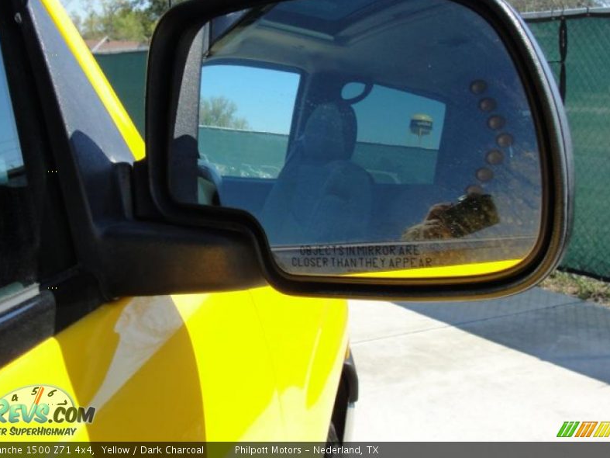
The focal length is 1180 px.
### the depth at the mirror glass @ (364, 137), in inches?
29.2

